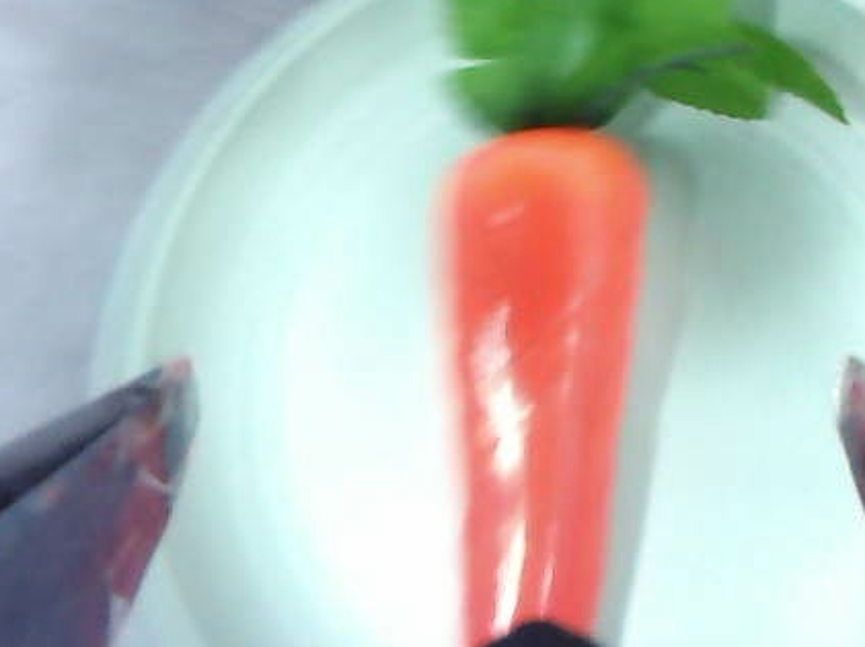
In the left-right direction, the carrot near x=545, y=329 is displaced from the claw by 0.4 centimeters right.
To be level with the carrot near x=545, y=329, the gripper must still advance 3.8 centimeters.
